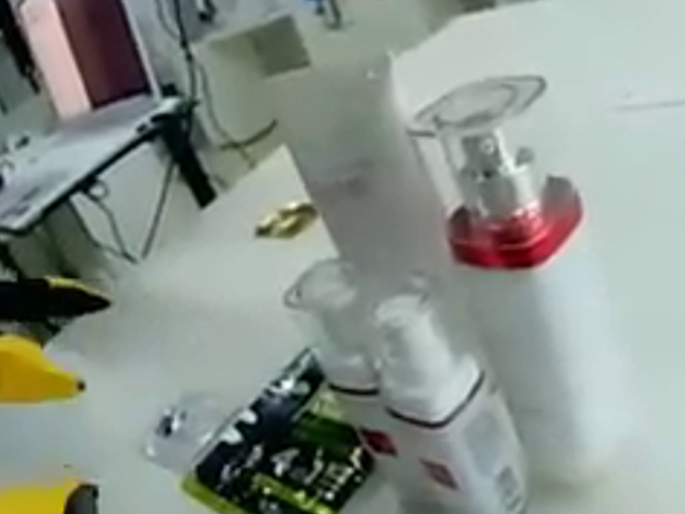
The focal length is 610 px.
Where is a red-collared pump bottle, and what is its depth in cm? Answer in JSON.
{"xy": [529, 274], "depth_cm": 18.2}
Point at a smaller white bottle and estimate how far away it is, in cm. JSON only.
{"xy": [445, 439], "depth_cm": 19.4}
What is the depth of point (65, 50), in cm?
77.4
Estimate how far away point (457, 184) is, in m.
0.21
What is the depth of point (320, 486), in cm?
28.3
